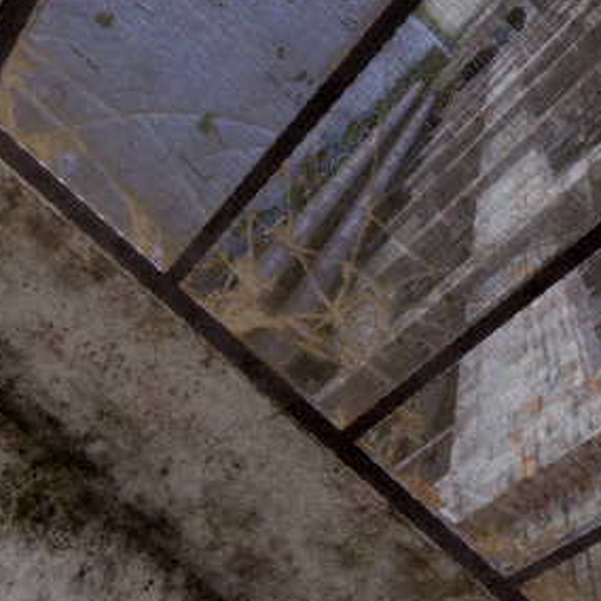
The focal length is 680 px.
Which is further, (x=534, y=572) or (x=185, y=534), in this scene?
(x=185, y=534)

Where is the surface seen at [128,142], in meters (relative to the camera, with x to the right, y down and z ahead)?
(-3.52, -3.21, 13.90)

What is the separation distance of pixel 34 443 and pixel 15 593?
53 cm

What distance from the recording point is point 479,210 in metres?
11.5

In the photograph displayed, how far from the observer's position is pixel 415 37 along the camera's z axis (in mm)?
55233

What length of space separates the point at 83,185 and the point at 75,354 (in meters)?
10.5

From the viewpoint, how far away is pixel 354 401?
371 inches

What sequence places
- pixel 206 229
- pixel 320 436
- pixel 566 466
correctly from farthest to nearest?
pixel 566 466 → pixel 320 436 → pixel 206 229

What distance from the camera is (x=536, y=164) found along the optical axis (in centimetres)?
1065

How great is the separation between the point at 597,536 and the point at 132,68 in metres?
16.4

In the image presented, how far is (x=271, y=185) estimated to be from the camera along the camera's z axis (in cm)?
1726

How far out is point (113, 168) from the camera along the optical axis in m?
12.9

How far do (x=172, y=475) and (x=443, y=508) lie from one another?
2.79 metres

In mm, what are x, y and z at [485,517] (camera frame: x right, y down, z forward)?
(1159, 1359, 4206)

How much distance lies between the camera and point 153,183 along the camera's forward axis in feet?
44.4

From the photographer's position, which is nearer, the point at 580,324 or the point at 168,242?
the point at 580,324

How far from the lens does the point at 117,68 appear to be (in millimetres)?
15784

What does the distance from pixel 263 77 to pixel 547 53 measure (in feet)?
29.0

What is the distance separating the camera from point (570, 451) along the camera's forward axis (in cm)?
387

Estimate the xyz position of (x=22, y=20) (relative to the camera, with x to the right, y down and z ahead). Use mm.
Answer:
(-729, -734, 1793)

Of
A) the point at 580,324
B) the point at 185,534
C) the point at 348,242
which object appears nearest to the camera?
the point at 185,534

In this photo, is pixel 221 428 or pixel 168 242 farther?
pixel 168 242

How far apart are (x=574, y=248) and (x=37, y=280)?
1.55 m
